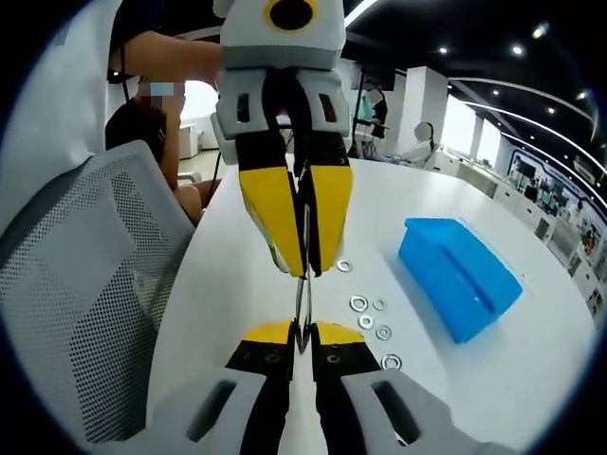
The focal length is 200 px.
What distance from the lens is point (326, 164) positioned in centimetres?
8.7

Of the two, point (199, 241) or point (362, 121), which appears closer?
point (199, 241)

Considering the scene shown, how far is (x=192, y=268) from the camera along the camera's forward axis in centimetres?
20.0

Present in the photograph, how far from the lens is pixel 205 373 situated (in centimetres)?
11.1

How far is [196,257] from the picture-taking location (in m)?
0.217

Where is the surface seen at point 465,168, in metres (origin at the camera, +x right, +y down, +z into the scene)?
(2.404, -0.949, 2.171)

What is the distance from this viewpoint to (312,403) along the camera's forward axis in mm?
103

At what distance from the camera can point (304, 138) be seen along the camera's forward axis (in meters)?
0.092

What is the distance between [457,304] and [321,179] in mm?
184

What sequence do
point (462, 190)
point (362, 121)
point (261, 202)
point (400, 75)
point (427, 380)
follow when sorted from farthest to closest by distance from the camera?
point (400, 75), point (362, 121), point (462, 190), point (427, 380), point (261, 202)

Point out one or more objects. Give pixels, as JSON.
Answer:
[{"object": "tweezers", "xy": [304, 295]}]

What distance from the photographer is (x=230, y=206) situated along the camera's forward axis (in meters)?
0.329

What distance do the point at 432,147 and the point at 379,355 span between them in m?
2.344

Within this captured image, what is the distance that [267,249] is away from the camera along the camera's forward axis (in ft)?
0.798

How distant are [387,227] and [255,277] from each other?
0.228 metres

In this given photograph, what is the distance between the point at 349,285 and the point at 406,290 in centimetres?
7.0

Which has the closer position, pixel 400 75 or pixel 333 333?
pixel 333 333

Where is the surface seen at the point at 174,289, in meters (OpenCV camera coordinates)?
(-0.135, 0.061, 0.172)
